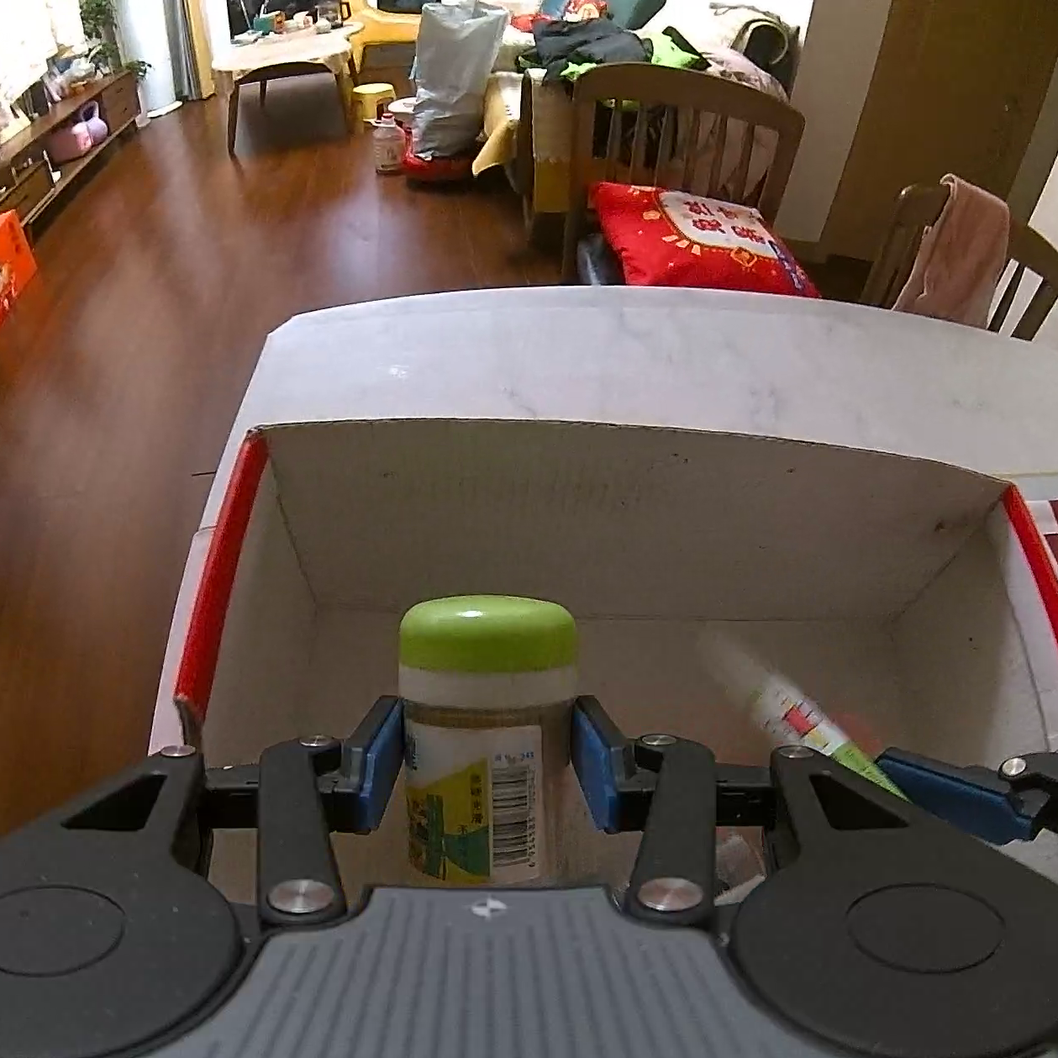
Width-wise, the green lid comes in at 2cm.
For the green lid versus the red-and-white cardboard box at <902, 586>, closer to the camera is the green lid.
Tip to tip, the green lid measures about 4cm.
